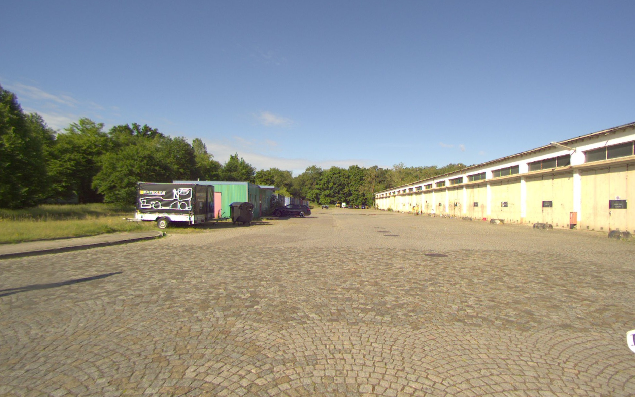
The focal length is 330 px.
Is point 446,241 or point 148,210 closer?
point 446,241

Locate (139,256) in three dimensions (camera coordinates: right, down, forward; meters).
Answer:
(-4.39, 1.37, 8.21)

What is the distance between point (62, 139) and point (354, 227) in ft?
188

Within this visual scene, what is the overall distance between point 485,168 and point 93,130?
72128 mm

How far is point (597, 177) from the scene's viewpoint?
64.1 feet

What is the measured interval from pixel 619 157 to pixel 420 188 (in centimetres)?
4007

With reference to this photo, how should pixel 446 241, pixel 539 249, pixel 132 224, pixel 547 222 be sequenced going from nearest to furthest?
pixel 539 249
pixel 446 241
pixel 132 224
pixel 547 222

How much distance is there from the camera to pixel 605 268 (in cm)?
759

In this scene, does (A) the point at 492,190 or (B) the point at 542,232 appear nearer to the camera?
(B) the point at 542,232

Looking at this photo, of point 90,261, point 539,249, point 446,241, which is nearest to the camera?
point 90,261

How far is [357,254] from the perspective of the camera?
29.7 ft

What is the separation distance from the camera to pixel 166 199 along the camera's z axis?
56.9 feet

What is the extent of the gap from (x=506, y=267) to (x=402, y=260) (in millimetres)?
2363

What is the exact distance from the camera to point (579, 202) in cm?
2092

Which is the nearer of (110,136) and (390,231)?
(390,231)

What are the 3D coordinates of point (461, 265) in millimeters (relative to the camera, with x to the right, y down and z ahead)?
(3437, 1530, 7856)

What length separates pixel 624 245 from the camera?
1218cm

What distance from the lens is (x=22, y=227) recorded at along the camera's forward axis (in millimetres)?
11414

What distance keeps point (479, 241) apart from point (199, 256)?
10.1 m

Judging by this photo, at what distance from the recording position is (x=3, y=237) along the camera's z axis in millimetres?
10444

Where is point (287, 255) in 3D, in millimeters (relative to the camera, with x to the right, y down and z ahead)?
(-782, 1431, 8682)

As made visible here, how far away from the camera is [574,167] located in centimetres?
2126

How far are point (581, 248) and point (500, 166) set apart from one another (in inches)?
835
